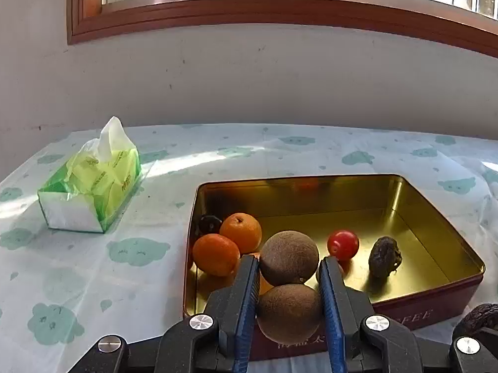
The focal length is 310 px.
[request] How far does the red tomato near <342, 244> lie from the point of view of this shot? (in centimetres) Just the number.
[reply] 27.6
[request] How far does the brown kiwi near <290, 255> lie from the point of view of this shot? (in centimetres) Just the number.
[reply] 11.5
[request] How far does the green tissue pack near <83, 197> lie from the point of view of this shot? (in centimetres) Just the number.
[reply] 27.7
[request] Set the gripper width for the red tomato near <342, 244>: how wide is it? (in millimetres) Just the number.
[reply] 30
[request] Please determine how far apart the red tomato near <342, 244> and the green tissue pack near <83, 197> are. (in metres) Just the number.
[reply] 0.274
